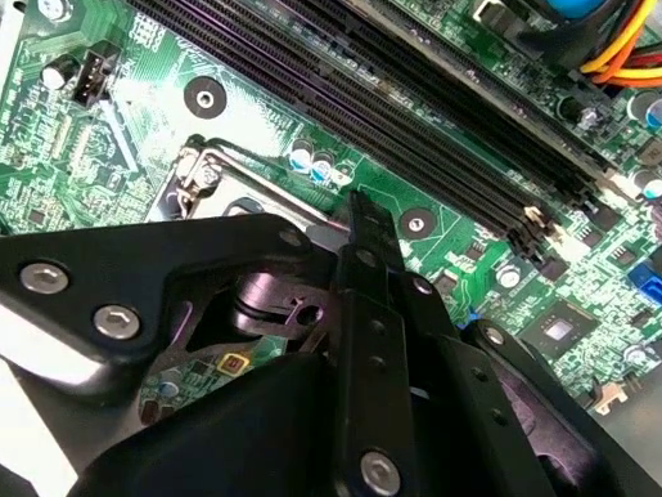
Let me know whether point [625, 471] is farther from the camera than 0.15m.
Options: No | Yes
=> No
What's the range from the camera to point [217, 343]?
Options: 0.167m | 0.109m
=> 0.109m
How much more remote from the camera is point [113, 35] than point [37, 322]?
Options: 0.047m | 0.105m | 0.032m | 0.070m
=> 0.070m
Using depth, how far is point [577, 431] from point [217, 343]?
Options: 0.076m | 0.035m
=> 0.076m
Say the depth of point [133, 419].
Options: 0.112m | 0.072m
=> 0.072m
